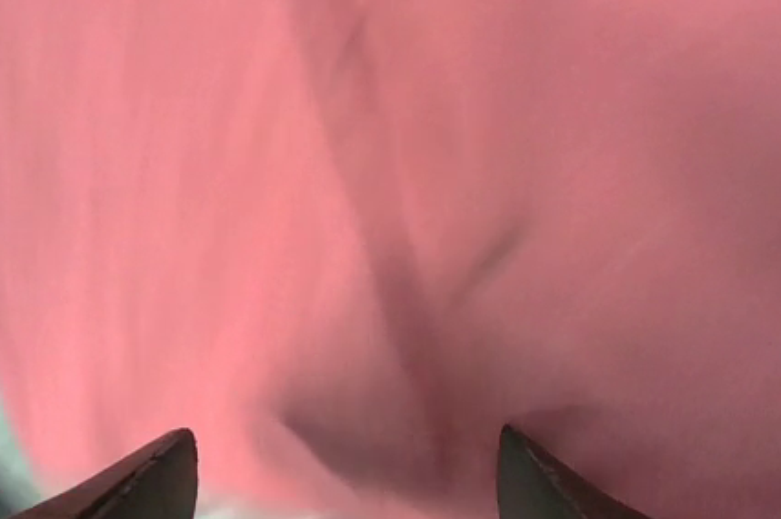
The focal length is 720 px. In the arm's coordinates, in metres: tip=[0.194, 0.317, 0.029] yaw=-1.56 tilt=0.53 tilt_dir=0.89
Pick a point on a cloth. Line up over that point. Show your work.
Cloth: at (337, 198)
Going straight down, the gripper lands at: (378, 403)
Gap right in the image: about -0.008 m
Gap up in the image: about 0.047 m
Image right, in the arm's axes = (cos(yaw), sin(yaw)) = (cos(-1.56), sin(-1.56)) = (0.011, -1.000)
Image up, in the arm's axes = (-sin(yaw), cos(yaw)) = (1.000, 0.011)
Move = gap right * image right + gap up * image up = -0.008 * (0.011, -1.000) + 0.047 * (1.000, 0.011) = (0.047, 0.009) m
Goal = tip + move = (0.194, 0.317) + (0.047, 0.009) = (0.241, 0.326) m
Length of the move = sqrt(0.047^2 + 0.009^2) = 0.048 m
Lined up before moving (within 0.02 m)? 0.048 >= 0.02, so no
